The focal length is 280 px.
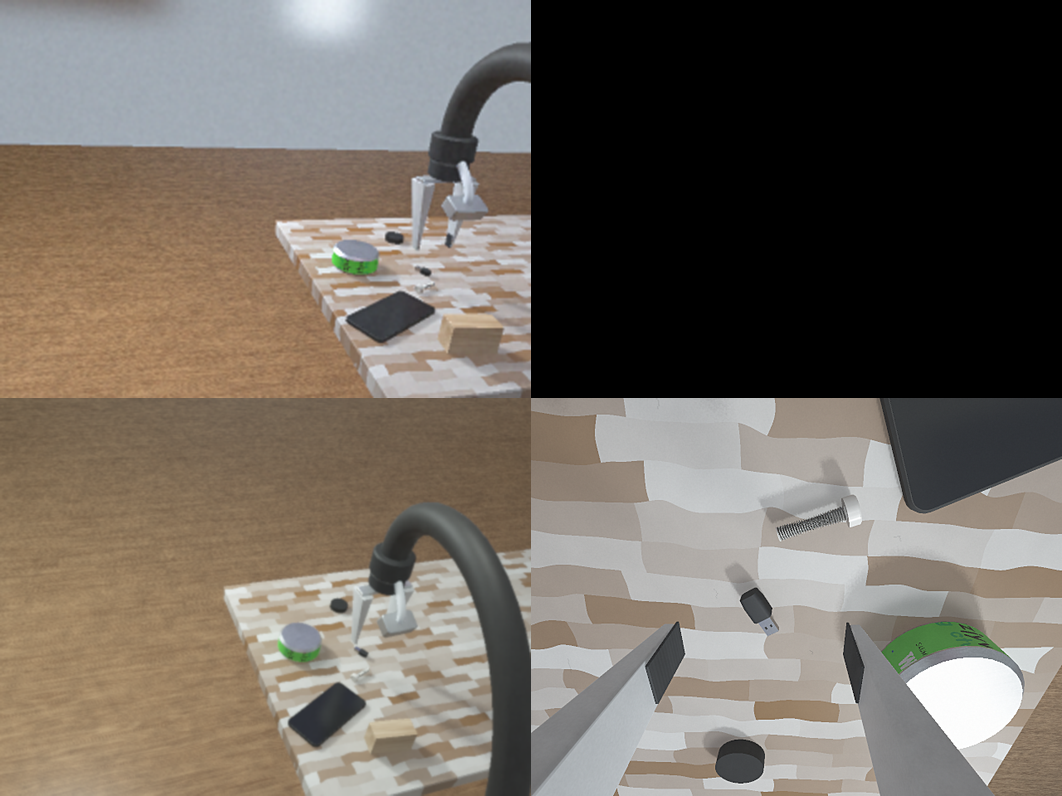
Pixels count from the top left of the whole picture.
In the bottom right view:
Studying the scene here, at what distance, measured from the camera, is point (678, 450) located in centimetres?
13.6

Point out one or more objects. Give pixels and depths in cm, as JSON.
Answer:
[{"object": "bolt", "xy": [827, 518], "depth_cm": 14.1}, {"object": "plug", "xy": [759, 610], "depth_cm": 16.1}, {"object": "can", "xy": [958, 678], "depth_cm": 15.6}, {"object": "cap", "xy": [740, 761], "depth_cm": 22.1}]

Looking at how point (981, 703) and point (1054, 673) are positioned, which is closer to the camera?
point (981, 703)

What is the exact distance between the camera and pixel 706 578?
16.5 centimetres

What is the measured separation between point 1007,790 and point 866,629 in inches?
99.20

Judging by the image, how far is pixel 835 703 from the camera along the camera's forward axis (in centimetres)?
21.1

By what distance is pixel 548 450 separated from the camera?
0.442ft

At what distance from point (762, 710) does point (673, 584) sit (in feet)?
0.38

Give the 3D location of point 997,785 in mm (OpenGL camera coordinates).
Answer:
(1323, -1246, -1844)

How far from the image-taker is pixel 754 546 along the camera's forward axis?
0.16m

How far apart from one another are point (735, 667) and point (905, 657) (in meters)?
0.11

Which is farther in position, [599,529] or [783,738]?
[783,738]

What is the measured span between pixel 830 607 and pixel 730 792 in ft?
0.69

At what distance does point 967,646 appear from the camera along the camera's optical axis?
152 mm

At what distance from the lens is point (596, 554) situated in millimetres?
158

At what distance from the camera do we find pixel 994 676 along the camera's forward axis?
0.16m

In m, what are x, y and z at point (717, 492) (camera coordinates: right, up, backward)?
(-0.041, 0.054, -0.144)

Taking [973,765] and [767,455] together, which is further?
[973,765]
